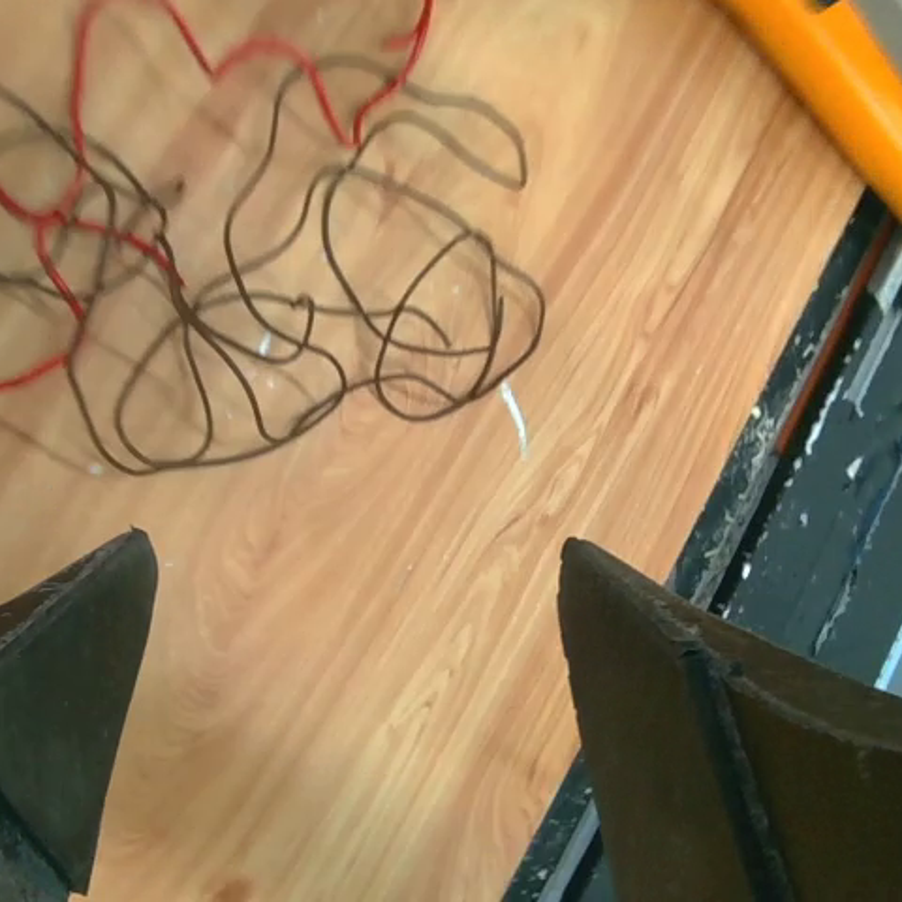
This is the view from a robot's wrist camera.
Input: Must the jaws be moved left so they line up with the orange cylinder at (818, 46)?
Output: No.
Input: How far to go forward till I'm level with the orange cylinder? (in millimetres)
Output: Approximately 267 millimetres.
